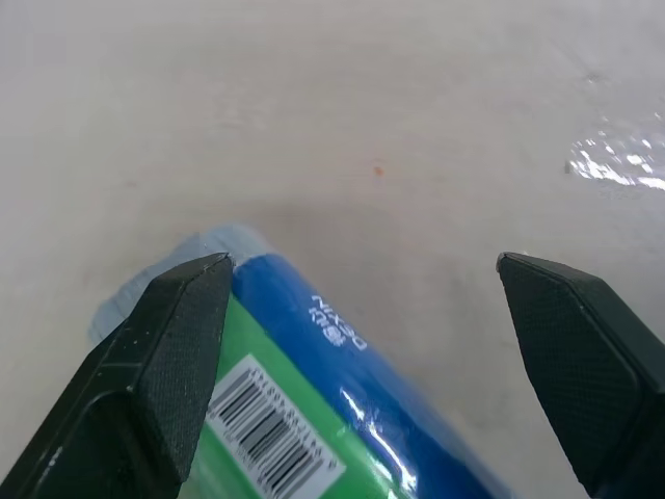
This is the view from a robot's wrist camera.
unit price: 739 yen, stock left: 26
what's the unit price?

739 yen

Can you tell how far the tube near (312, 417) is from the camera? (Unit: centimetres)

8.7

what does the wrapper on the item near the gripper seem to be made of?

it looks like thin, shiny plastic.

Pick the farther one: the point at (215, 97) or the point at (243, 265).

point at (215, 97)

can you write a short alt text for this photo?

a robot gripper's two dark fingers hover near a blue and green wrapped package on a pale surface.

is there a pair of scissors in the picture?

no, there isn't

